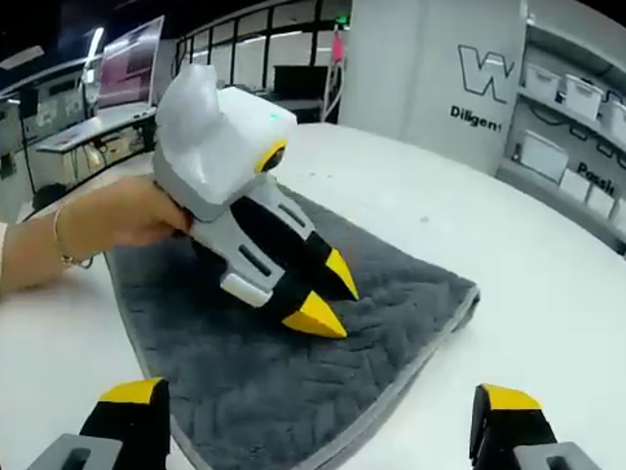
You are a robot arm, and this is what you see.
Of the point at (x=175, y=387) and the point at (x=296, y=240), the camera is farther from the point at (x=296, y=240).
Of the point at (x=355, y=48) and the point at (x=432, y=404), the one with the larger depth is the point at (x=355, y=48).
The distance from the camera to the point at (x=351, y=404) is 5.5 inches.
